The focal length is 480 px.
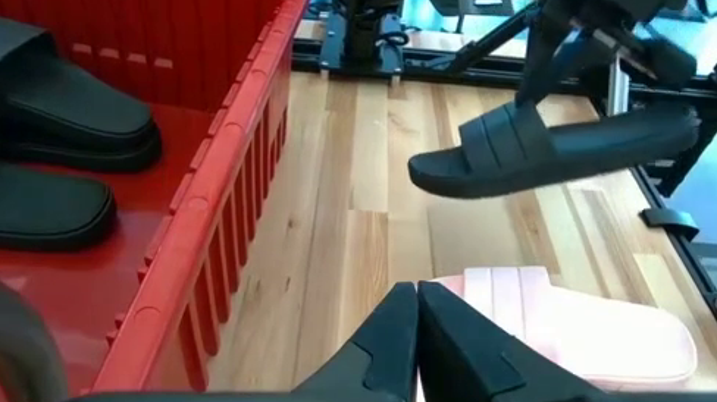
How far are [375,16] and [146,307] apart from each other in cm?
59.0

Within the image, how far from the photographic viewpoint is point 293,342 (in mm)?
400

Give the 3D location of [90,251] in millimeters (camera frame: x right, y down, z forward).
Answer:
(-247, 47, 444)

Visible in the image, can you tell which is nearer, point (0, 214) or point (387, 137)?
point (0, 214)

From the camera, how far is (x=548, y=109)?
721mm

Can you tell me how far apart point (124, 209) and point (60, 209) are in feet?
0.19

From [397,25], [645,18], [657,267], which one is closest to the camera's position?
[645,18]

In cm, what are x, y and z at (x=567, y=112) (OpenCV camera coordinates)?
(32.0, -13.6, 71.8)

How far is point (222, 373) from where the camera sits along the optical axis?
1.232ft

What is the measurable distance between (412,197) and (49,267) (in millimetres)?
363

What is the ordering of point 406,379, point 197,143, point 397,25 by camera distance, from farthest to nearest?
point 397,25, point 197,143, point 406,379

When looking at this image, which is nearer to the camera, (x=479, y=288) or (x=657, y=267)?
(x=479, y=288)

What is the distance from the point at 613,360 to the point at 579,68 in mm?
241

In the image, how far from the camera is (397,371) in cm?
6.3

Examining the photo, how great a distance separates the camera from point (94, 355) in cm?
36.9

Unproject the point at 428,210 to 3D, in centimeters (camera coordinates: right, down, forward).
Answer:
(7.9, 1.1, 53.4)

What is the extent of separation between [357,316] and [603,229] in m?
0.31

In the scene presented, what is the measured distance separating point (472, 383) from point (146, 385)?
0.464ft

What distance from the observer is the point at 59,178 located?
0.47 meters

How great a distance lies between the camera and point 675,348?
15.11 inches

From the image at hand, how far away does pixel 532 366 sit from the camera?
0.06 meters

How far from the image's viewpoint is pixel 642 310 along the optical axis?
1.359ft

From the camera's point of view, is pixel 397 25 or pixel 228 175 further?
pixel 397 25
